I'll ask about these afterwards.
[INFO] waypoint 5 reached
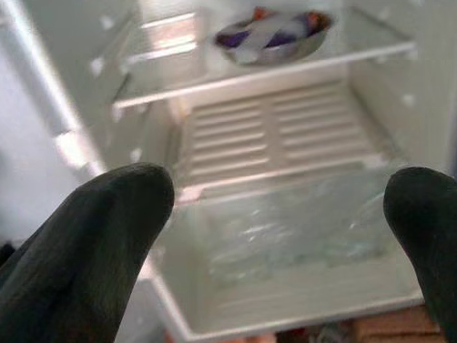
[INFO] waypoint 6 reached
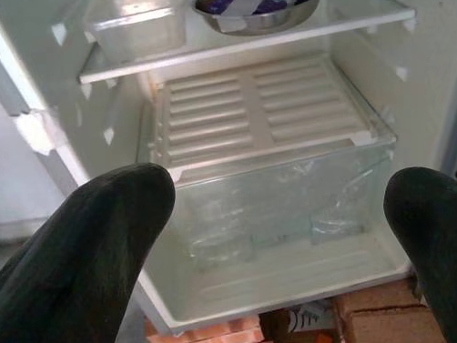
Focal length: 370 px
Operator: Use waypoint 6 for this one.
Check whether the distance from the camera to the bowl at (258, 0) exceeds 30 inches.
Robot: no
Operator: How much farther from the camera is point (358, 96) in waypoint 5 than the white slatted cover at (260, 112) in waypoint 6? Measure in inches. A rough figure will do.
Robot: 3 inches
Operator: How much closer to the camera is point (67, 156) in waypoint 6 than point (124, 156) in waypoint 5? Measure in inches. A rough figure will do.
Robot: 4 inches
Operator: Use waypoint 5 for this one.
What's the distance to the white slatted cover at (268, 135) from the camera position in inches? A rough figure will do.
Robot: 23 inches
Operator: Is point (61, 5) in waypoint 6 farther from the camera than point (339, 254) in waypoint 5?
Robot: no
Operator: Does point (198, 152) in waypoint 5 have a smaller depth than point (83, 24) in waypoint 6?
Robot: no
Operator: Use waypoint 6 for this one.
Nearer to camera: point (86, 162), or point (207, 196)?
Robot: point (86, 162)
